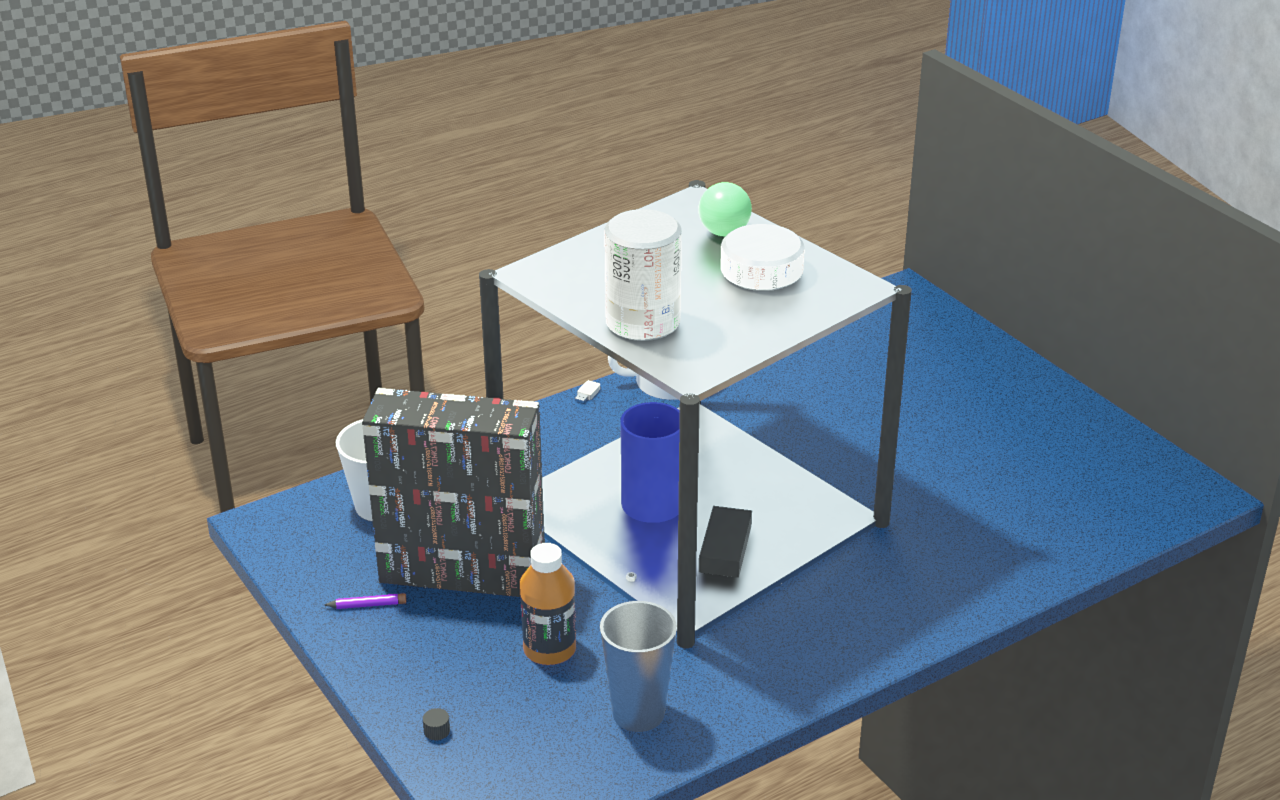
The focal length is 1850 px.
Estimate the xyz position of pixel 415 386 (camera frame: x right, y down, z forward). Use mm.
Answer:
(-419, -25, 3459)

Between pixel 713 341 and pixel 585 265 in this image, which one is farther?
pixel 585 265

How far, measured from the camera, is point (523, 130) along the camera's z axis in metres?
4.98

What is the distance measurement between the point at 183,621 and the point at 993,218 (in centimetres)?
174.1

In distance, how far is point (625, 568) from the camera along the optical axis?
1986 mm

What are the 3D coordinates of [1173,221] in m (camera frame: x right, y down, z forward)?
(0.597, -0.200, 2.074)

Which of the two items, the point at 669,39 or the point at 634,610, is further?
the point at 669,39

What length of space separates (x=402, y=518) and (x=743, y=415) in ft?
1.63

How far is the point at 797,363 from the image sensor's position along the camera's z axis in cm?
233.0

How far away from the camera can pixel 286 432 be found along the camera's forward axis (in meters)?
3.83

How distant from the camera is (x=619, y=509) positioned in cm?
207.1

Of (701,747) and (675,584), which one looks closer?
(701,747)

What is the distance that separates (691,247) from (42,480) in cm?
216.1

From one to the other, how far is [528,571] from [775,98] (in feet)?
11.45

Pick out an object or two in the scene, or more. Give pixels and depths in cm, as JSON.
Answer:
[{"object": "can", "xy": [762, 257], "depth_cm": 187.6}, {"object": "mug", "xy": [650, 461], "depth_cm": 200.3}]

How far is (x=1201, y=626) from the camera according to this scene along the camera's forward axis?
224.5cm

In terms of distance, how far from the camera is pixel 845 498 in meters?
2.09

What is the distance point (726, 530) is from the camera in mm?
2003
